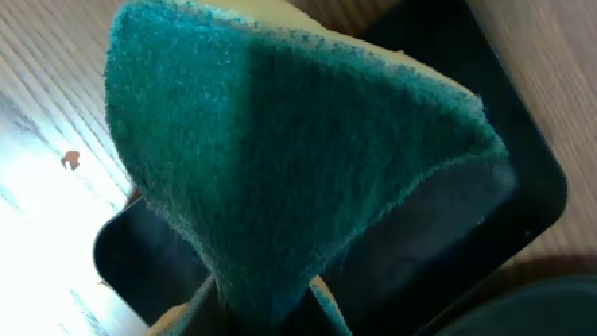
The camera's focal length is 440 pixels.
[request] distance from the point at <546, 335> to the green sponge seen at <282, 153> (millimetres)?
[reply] About 401 mm, straight-line.
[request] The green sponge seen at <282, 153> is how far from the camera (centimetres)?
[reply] The depth is 7.1 cm.
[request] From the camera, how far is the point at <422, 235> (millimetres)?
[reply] The point at <422, 235> sits about 340 mm away.
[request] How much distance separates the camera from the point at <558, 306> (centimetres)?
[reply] Roughly 38.0 cm from the viewpoint.
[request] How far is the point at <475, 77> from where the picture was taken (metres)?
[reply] 0.304 m from the camera.
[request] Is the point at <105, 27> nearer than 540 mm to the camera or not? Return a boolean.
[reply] True
